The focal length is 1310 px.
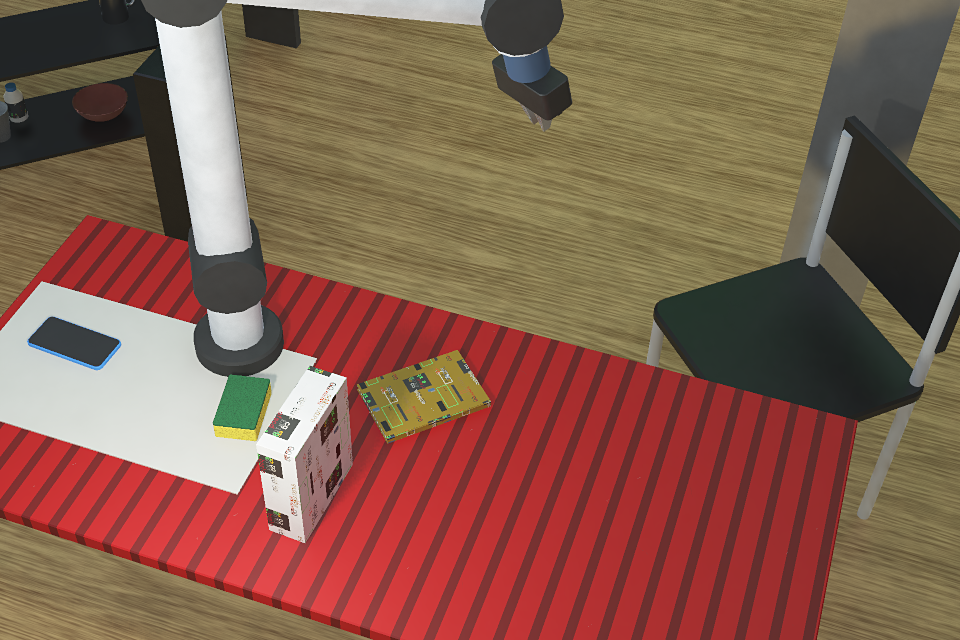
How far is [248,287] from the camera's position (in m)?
1.990

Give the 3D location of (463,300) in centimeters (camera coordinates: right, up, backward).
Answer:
(-4.3, 5.1, -345.5)

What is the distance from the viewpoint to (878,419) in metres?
3.208

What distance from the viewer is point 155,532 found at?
190.5cm

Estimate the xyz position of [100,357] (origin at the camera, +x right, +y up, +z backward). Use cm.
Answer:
(-61.3, -6.1, -212.4)

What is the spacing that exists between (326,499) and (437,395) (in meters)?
0.264

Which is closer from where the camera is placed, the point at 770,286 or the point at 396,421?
the point at 396,421

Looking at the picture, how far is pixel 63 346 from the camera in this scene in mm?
2138

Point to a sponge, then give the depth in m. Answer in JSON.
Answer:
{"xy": [242, 408], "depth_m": 2.023}

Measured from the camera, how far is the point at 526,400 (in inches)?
82.58

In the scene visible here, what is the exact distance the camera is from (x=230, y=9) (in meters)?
4.376

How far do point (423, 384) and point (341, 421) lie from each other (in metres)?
0.240

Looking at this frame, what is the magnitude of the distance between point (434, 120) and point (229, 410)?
2.118 m

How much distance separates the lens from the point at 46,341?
84.44 inches

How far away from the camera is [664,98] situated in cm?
409.5

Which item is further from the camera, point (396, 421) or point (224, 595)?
point (224, 595)

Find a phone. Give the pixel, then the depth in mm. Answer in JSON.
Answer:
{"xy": [74, 343], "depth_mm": 2143}

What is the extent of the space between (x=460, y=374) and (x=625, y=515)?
36.1cm
